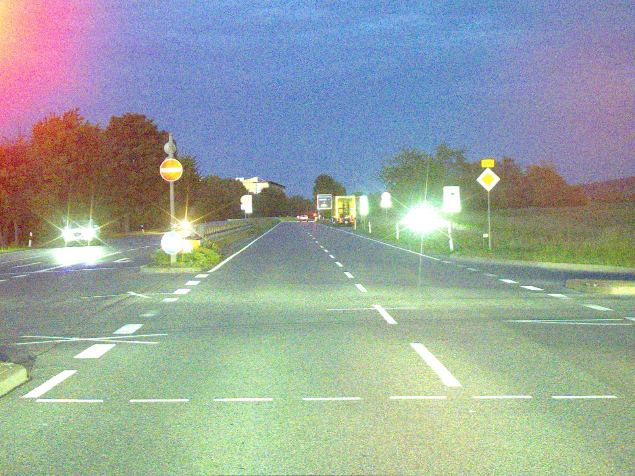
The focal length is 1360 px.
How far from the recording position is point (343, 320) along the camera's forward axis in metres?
19.7

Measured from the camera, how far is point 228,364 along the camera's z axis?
13952mm

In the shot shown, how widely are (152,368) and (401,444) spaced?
5.13 metres

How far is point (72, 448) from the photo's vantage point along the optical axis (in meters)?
8.93

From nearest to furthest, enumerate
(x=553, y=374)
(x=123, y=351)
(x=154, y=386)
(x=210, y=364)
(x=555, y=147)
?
1. (x=154, y=386)
2. (x=553, y=374)
3. (x=210, y=364)
4. (x=123, y=351)
5. (x=555, y=147)

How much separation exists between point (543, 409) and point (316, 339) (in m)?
6.33

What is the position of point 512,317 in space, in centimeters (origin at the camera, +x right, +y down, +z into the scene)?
(292, 118, 2049)

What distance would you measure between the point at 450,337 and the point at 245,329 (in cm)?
293

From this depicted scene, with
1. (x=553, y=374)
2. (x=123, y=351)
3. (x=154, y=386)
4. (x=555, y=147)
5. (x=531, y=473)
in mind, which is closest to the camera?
(x=531, y=473)

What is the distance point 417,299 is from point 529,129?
2331 centimetres

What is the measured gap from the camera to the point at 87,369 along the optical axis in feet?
44.3

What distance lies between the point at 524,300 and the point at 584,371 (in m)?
11.1

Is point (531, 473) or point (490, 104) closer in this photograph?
point (531, 473)

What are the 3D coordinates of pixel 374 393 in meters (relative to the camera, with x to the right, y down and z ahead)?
(0.49, 1.33, 11.69)

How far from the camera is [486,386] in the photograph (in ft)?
39.8

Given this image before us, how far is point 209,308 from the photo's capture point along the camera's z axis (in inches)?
875

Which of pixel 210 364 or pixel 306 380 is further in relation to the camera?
pixel 210 364

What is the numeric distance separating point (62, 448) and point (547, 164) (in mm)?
39258

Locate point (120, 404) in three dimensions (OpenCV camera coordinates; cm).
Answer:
(-161, 135, 1106)

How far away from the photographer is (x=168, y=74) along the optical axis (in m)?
35.9

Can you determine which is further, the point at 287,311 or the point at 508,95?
the point at 508,95

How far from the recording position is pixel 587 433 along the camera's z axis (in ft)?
31.5

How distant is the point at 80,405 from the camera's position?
35.6ft
